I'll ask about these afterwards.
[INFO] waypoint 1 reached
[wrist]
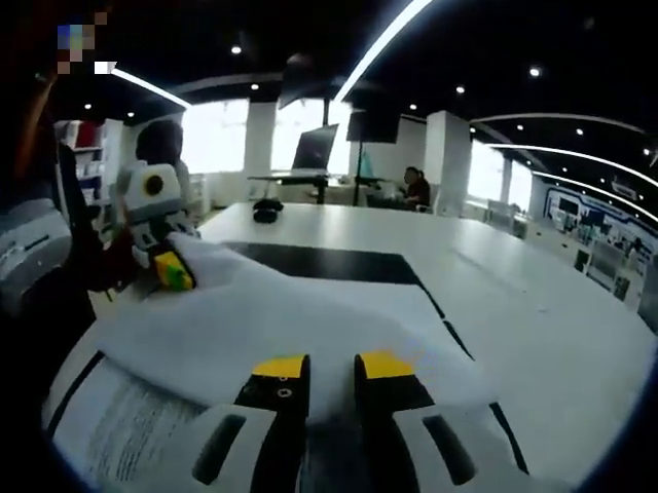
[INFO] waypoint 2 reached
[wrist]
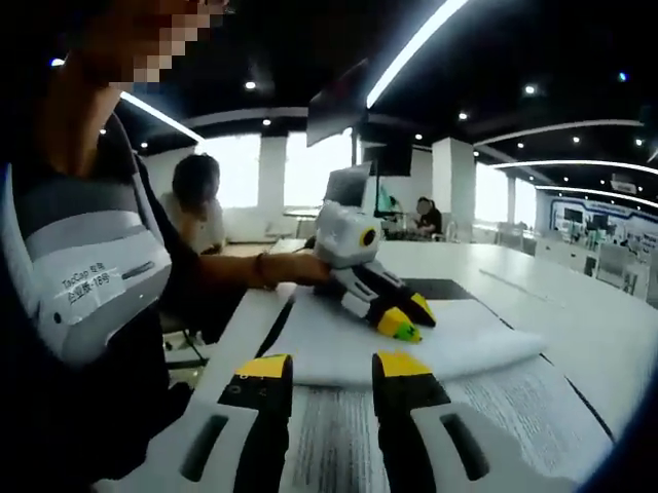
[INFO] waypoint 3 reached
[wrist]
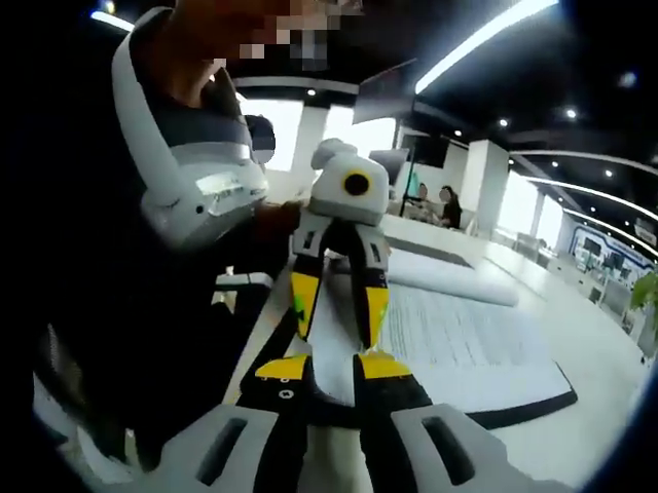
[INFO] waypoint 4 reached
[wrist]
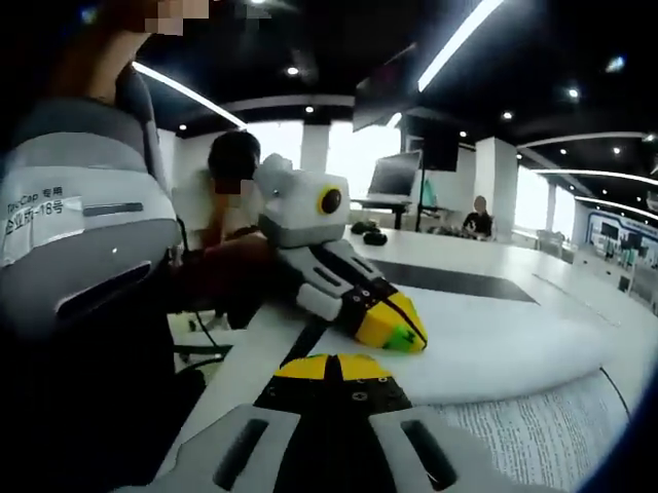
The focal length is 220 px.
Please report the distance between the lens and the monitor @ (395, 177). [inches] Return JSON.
{"answer_in": 38.0}
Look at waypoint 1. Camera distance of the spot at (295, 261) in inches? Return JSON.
{"answer_in": 12.6}
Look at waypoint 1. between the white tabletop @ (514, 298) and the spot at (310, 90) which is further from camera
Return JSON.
{"answer": "spot at (310, 90)"}
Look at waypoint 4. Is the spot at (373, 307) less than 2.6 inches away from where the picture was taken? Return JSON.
{"answer": false}
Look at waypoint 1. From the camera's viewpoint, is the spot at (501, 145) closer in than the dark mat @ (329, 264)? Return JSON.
{"answer": false}
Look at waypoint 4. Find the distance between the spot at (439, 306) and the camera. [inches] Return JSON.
{"answer_in": 9.2}
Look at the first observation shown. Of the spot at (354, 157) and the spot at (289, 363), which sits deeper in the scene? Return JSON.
{"answer": "spot at (354, 157)"}
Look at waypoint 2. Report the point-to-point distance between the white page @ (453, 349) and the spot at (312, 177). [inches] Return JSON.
{"answer_in": 187.7}
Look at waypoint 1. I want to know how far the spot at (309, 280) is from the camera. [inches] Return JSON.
{"answer_in": 10.5}
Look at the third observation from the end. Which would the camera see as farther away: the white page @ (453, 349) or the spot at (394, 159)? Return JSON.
{"answer": "spot at (394, 159)"}
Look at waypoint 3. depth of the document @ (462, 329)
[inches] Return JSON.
{"answer_in": 8.4}
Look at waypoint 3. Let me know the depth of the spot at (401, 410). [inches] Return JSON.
{"answer_in": 2.4}
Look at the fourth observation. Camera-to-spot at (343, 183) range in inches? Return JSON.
{"answer_in": 7.7}
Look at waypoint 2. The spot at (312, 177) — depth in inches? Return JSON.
{"answer_in": 180.0}
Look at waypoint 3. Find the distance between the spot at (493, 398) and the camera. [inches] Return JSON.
{"answer_in": 4.5}
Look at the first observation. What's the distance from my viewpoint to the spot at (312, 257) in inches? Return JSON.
{"answer_in": 13.4}
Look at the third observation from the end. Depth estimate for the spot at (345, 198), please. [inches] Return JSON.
{"answer_in": 42.3}
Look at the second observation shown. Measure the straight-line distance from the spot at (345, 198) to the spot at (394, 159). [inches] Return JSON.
{"answer_in": 49.4}
